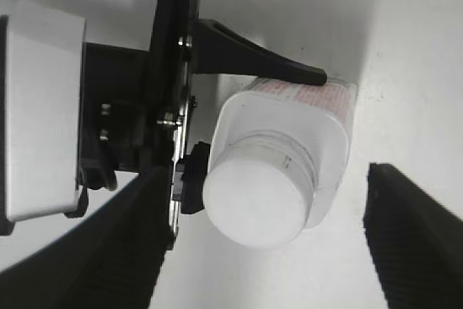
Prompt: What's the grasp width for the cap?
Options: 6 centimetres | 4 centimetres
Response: 4 centimetres

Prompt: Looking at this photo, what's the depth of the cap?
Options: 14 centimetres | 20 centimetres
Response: 14 centimetres

